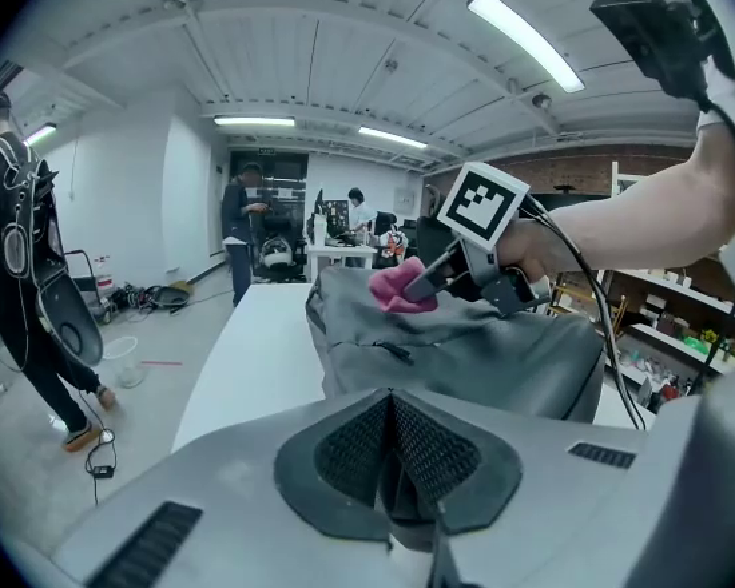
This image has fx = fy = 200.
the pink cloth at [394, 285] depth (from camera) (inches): 11
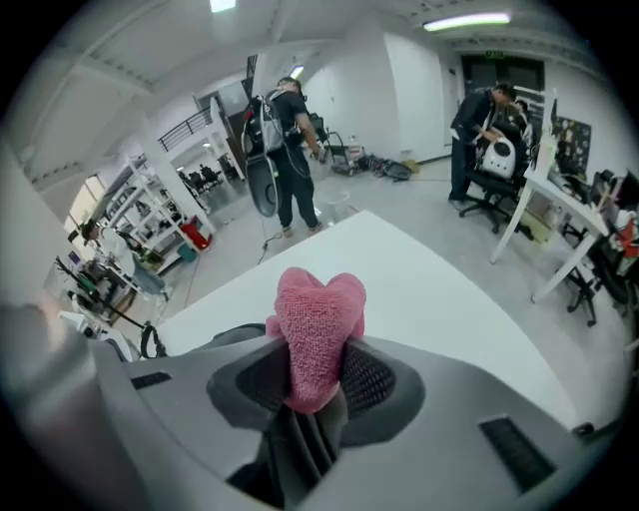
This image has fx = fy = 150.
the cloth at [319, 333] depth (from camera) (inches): 3
